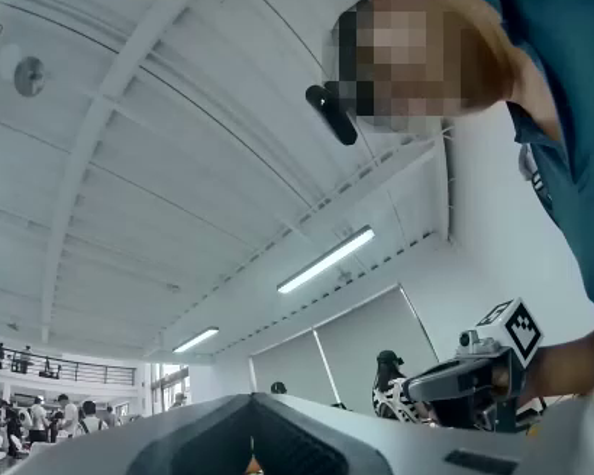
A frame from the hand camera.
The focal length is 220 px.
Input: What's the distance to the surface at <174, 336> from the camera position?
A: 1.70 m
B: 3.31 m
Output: B
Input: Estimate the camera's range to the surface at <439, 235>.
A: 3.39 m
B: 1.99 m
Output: A
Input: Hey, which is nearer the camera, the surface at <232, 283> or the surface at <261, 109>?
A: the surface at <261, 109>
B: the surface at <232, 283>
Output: A
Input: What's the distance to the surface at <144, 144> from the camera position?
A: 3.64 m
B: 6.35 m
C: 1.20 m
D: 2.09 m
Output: C
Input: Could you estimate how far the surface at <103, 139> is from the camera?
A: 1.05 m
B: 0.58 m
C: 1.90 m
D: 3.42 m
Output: A
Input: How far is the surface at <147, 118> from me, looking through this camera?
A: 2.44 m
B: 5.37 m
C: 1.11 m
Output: C
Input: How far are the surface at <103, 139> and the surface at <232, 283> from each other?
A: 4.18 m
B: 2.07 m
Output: B
